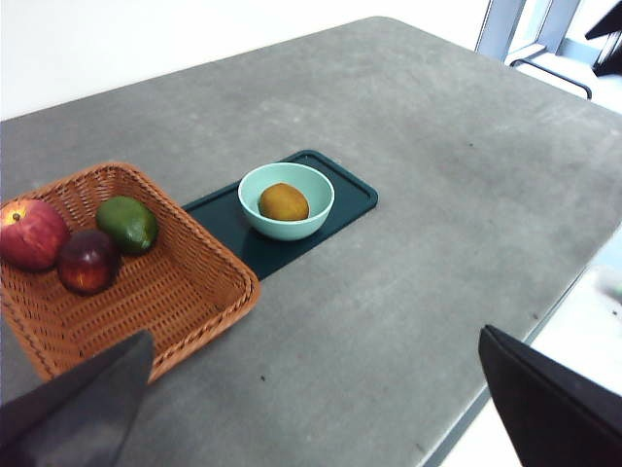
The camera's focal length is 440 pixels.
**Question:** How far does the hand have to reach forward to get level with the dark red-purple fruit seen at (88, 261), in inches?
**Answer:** Roughly 12 inches

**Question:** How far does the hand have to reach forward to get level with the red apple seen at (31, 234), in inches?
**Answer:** Roughly 12 inches

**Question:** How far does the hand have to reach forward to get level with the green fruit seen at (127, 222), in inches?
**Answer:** Roughly 14 inches

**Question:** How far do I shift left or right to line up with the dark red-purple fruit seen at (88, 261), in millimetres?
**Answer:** 232 millimetres left

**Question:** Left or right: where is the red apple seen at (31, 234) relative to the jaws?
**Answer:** Left

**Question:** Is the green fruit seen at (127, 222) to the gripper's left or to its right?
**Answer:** Left

